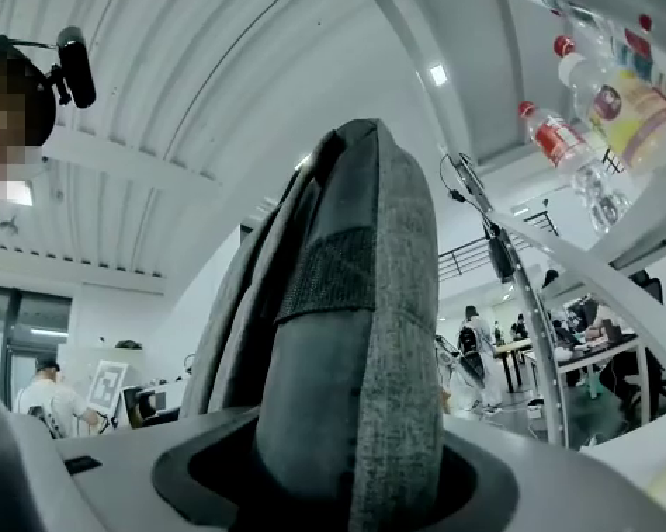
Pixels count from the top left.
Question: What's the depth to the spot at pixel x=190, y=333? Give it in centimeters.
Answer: approximately 285.5 centimeters

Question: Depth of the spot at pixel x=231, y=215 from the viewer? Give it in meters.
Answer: approximately 1.782 meters

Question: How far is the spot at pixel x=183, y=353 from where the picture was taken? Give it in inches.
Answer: approximately 103.6 inches

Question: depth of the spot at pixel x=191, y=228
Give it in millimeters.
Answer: approximately 1842 millimeters

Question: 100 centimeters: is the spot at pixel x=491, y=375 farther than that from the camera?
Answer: yes

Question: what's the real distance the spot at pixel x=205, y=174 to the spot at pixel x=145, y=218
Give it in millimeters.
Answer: approximately 812 millimeters

